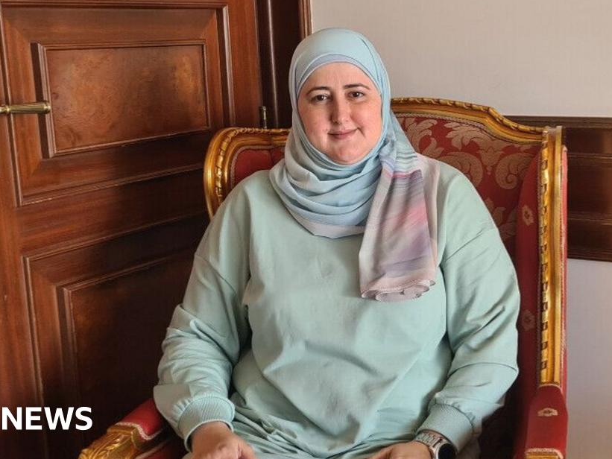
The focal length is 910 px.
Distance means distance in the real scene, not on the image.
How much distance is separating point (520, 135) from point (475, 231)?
307 mm

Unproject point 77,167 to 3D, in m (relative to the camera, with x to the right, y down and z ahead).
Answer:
(-0.47, -0.13, 1.88)

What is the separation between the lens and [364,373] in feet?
5.03

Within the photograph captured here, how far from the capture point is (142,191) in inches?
80.3

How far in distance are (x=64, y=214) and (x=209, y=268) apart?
1.22ft

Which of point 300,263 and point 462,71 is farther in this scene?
point 462,71

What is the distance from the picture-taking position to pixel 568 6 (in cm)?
190

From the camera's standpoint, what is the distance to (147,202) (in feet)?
6.75

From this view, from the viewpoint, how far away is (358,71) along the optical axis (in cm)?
161

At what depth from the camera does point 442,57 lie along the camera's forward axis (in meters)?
2.08

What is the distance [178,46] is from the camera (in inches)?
82.6

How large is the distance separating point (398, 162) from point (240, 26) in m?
0.83

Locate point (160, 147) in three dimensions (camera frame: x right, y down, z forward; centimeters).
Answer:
(-33, -19, 207)

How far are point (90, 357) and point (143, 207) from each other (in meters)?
0.35

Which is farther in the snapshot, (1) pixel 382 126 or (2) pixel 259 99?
(2) pixel 259 99

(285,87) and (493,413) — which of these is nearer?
(493,413)

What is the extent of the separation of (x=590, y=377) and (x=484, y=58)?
0.76 m

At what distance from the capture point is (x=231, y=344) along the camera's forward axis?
1714mm

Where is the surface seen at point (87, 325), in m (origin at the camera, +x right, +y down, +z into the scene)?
(-0.47, 0.21, 1.95)

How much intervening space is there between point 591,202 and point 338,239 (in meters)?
0.66

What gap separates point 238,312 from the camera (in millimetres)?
1702
